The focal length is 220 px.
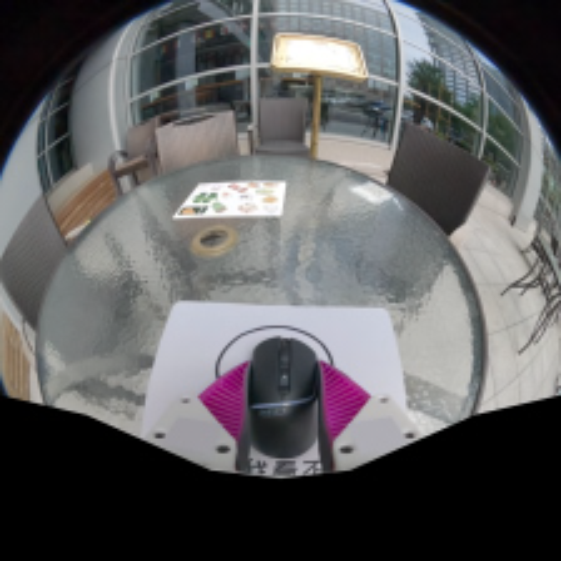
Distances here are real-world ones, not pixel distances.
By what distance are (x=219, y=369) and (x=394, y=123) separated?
10.011 ft

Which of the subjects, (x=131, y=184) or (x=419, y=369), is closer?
(x=419, y=369)

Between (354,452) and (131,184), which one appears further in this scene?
(131,184)

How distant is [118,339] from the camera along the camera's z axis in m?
0.216

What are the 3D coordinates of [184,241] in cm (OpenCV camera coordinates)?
(-16.0, -6.3, 33.4)

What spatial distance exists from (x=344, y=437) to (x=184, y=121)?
1500 mm

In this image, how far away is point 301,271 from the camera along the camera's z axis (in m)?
0.289

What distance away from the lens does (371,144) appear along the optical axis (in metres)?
2.201

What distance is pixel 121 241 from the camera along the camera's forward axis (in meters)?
0.347

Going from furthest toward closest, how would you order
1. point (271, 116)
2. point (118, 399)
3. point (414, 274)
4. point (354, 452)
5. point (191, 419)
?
1. point (271, 116)
2. point (414, 274)
3. point (118, 399)
4. point (191, 419)
5. point (354, 452)

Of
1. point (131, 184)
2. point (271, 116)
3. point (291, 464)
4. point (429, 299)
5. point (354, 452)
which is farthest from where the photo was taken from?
point (131, 184)

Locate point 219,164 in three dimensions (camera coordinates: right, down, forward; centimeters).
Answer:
(-18.6, -34.9, 57.6)

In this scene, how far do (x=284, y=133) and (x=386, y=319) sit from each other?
7.686ft

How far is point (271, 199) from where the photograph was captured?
0.417 meters

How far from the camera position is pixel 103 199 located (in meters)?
2.022

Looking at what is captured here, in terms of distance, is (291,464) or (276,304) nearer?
(291,464)

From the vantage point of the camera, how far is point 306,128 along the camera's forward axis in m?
2.237

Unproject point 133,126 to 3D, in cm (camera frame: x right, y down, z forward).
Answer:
(-190.3, -198.5, 174.7)

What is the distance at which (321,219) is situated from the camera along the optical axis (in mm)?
372

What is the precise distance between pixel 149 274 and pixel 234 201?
222 mm

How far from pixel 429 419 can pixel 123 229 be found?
605 millimetres

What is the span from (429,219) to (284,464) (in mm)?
515

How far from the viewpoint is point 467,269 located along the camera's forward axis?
0.954ft
